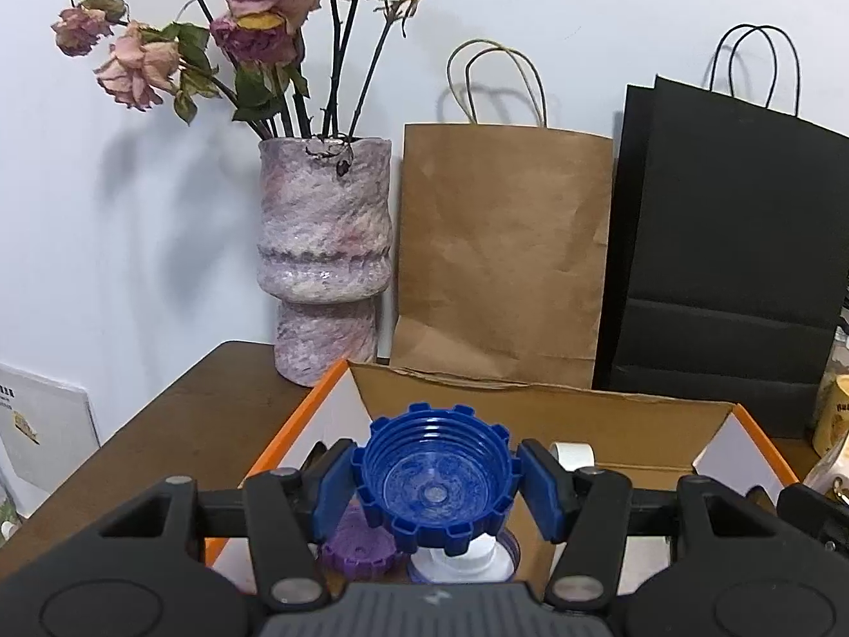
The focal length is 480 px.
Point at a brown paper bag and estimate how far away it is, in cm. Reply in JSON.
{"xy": [500, 250], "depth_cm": 44.9}
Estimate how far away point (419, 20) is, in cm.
43.5
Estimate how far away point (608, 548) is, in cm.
7.2
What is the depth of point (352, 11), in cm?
30.4
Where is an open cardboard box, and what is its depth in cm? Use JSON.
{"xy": [571, 411], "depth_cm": 36.6}
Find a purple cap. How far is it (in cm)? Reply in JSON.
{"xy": [355, 553], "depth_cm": 25.3}
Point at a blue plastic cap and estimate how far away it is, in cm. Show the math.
Position in the image: (439, 482)
Edges: (353, 475), (518, 484)
Span in pixels = √((518 - 353)² + (484 - 475)²) = 165 px
Physical span ≈ 4.8 cm
Distance = focal length × physical span / span in pixels = 480 × 4.8 / 165 = 14.0 cm
